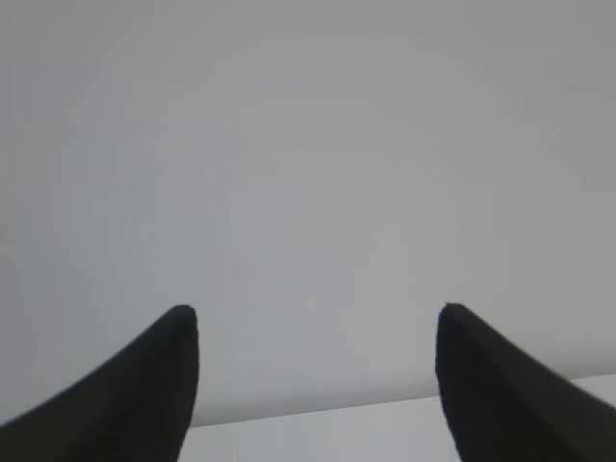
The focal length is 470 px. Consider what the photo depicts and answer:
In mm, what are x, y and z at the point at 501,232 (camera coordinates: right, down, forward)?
(168, 15, 412)

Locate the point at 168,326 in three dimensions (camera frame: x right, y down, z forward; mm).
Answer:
(-29, 23, 100)

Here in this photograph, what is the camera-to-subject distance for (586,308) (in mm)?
456

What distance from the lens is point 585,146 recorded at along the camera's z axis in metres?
0.385

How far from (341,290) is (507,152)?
18.0cm

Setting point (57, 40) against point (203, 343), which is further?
point (203, 343)

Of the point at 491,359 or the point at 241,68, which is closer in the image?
the point at 491,359

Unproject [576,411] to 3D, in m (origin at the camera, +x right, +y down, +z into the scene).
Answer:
(0.040, 0.029, 0.071)

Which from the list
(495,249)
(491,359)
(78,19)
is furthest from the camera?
(495,249)

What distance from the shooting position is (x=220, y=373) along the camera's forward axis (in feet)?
1.481

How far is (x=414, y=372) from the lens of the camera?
47.1 cm

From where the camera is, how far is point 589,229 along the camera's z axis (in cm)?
41.8

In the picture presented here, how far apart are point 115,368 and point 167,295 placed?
1.113 ft

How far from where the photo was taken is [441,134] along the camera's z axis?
1.217ft

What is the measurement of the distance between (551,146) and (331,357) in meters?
0.267

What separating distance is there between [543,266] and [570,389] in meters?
0.394

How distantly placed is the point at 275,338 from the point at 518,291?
0.229 meters

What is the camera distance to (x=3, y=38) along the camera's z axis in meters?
0.323

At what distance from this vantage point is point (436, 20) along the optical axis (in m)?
0.339

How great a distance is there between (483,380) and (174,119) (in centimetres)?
31.2

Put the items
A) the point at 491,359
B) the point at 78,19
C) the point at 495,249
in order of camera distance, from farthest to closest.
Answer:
1. the point at 495,249
2. the point at 78,19
3. the point at 491,359

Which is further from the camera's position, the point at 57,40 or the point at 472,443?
the point at 57,40

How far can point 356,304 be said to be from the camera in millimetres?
431
